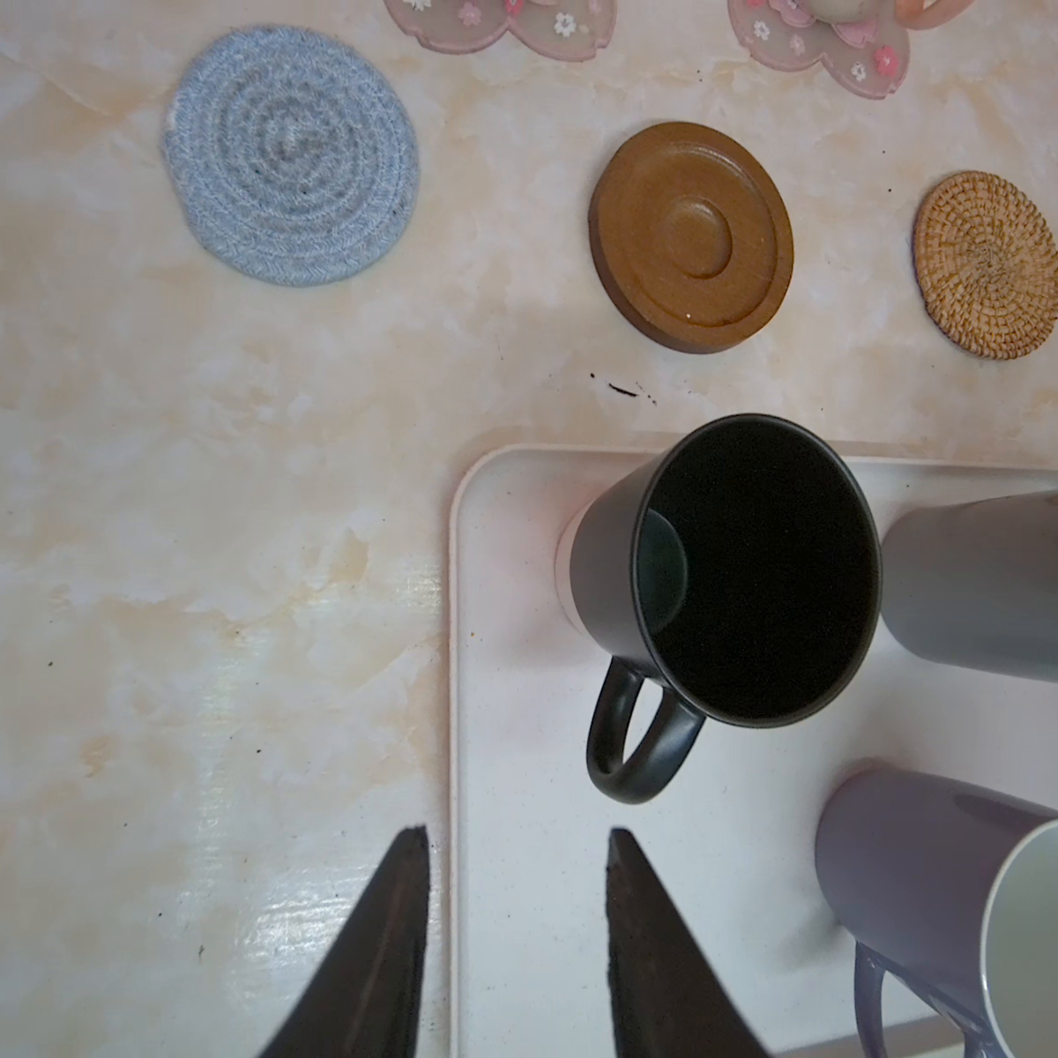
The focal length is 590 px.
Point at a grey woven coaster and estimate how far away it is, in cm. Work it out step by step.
Pixel: (291, 155)
Edges: (177, 196), (406, 111)
Apparent size = sqrt((406 - 177)^2 + (196 - 111)^2) = 244 px
Actual size: about 10.5 cm
Distance = focal length * actual size / apparent size = 590 * 10.5 / 244 = 25.4 cm
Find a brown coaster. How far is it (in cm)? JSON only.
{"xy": [689, 234], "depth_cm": 30.1}
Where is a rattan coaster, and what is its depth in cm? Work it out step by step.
Pixel: (987, 261)
Edges: (968, 171), (1006, 359)
Apparent size = sqrt((1006 - 968)^2 + (359 - 171)^2) = 192 px
Actual size: about 10.9 cm
Distance = focal length * actual size / apparent size = 590 * 10.9 / 192 = 33.5 cm
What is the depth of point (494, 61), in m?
0.290
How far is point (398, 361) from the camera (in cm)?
26.5
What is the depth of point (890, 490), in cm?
32.0
